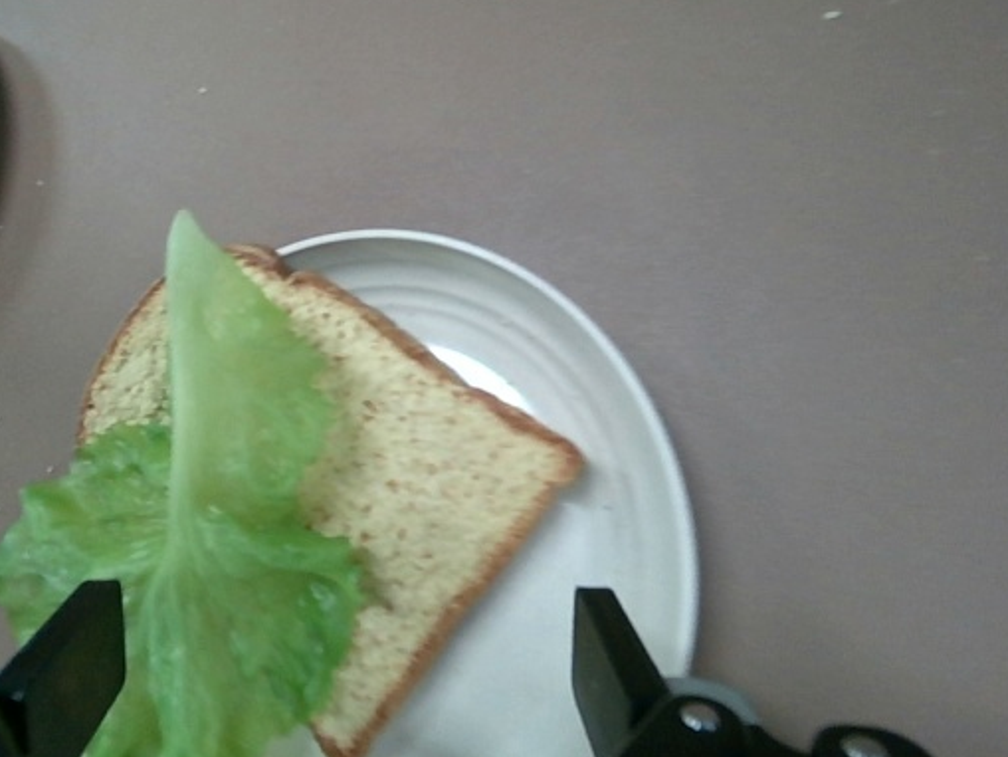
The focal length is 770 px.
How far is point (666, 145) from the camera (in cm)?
25.0
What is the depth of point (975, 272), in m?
0.211
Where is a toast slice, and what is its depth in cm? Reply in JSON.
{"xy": [436, 478], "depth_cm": 22.3}
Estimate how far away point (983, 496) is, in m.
0.199
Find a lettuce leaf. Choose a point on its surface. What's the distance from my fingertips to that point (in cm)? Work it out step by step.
Where the fingertips would meet: at (354, 603), depth ~ 16.4 cm
Lettuce leaf: at (238, 597), depth ~ 21.4 cm
Forward = object depth - fingertip depth = 21.4 - 16.4 = 5.0 cm
Right of the fingertips ~ -3.6 cm
Down from the fingertips ~ 1.7 cm
Total distance = sqrt(forward**2 + right**2 + down**2) = sqrt(5.0**2 + (-3.6)**2 + 1.7**2) = 6.4 cm
